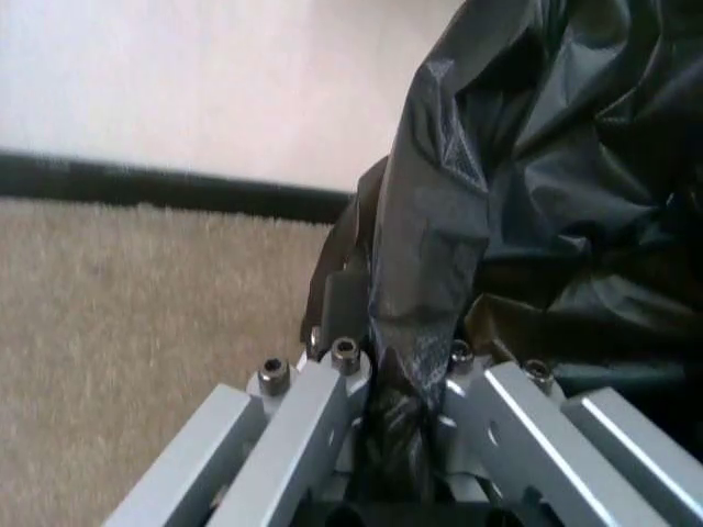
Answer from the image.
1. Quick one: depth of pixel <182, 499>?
0.060 m
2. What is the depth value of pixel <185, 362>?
0.406 m
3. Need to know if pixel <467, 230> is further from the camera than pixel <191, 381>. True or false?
false
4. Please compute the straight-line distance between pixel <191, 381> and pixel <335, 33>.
0.332 m
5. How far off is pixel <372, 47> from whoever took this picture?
0.400 m
